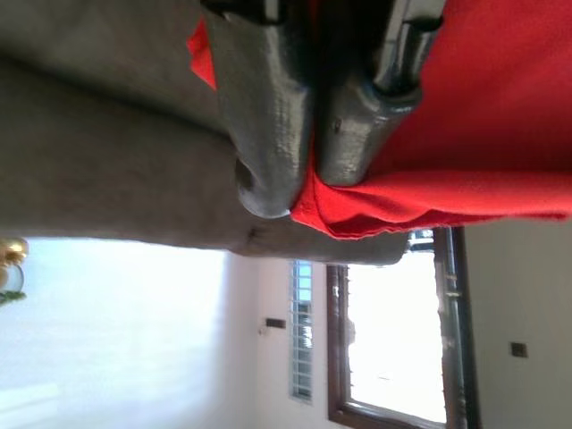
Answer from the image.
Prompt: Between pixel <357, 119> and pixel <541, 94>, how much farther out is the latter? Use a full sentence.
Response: Measured from the camera, pixel <541, 94> sits behind pixel <357, 119> by 3.2 cm.

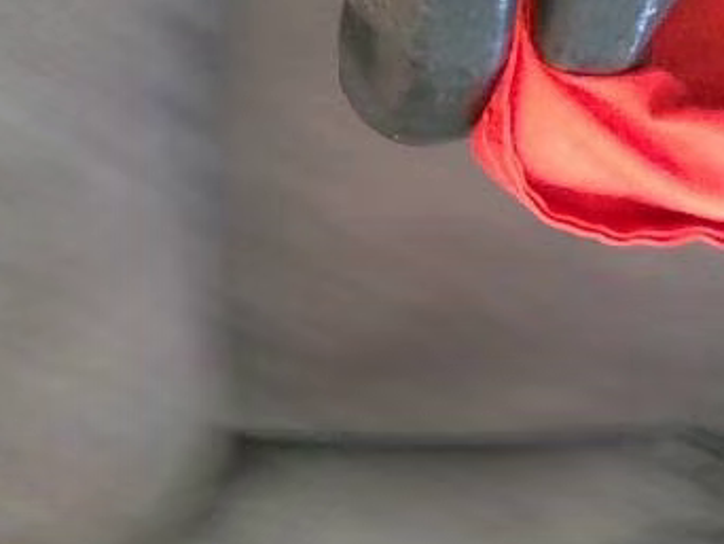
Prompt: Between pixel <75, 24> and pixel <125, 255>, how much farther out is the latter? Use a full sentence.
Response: Measured from the camera, pixel <125, 255> sits behind pixel <75, 24> by 11.4 cm.

